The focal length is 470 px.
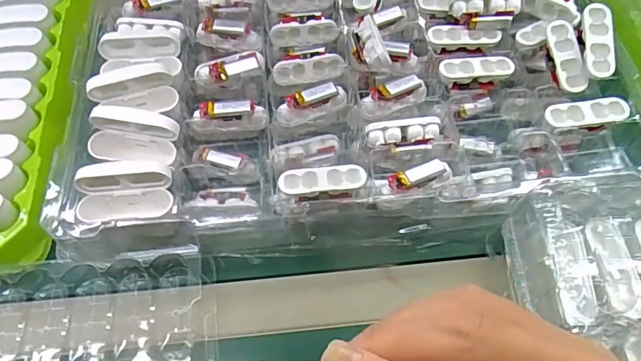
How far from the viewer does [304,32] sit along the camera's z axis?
0.439 metres

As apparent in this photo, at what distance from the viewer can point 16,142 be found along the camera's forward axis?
0.387m

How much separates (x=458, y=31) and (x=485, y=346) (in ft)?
1.118

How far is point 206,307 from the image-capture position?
35.0cm

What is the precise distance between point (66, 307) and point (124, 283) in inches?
1.71

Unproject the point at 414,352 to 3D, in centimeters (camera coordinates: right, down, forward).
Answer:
(2.9, 5.4, 14.7)

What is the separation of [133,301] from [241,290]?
0.079 m

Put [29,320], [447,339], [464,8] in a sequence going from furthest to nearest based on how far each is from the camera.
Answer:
[464,8] > [29,320] > [447,339]

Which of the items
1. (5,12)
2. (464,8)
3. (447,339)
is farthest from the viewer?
(5,12)

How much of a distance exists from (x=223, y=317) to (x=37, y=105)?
0.830 ft

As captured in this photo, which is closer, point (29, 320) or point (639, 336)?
point (639, 336)

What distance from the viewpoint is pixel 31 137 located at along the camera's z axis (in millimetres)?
400

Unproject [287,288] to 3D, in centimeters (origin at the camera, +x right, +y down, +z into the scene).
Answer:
(-2.5, 8.2, 35.9)

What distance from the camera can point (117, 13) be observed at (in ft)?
1.424

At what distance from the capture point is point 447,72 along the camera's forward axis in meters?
0.399

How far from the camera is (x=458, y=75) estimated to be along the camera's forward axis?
398mm

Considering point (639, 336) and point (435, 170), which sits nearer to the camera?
point (639, 336)

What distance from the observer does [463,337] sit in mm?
143

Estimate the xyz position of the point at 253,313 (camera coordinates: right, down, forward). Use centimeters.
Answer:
(-5.0, 9.9, 35.2)

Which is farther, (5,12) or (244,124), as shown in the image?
(5,12)

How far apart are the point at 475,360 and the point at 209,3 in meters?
0.417

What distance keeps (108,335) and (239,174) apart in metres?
0.154

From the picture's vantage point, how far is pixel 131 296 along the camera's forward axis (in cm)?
35.2
